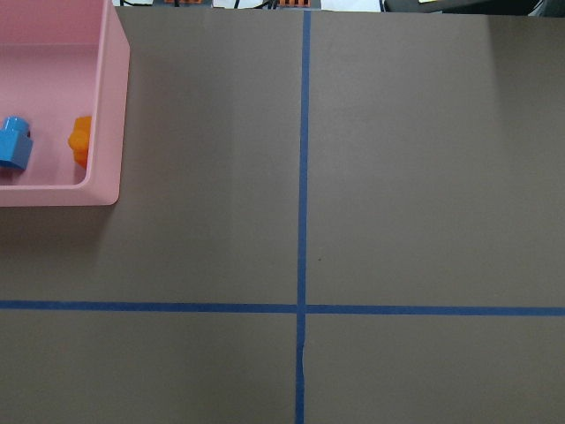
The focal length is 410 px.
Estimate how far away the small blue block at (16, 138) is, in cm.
49.8
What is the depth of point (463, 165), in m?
0.51
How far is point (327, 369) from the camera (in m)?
0.45
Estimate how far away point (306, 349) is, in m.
0.46
